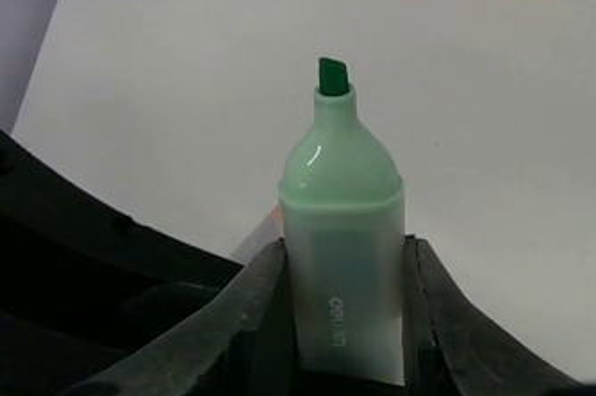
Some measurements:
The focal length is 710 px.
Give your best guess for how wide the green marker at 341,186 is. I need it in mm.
Somewhere near 22 millimeters.
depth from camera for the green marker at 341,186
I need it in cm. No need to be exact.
13 centimeters.
